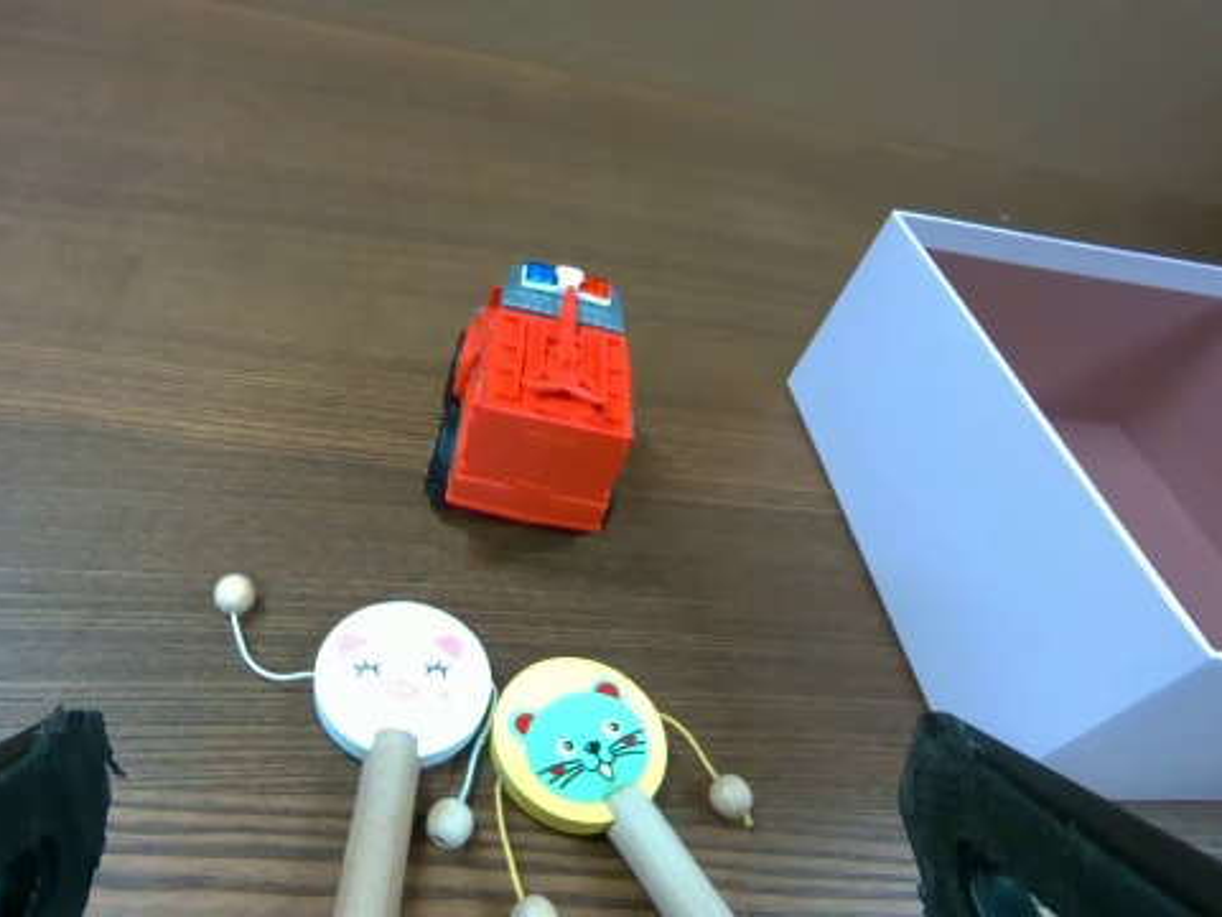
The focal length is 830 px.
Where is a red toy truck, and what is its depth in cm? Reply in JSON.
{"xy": [535, 436], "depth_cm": 23.6}
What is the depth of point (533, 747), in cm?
22.5
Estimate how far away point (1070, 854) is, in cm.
6.8
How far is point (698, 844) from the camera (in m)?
0.23
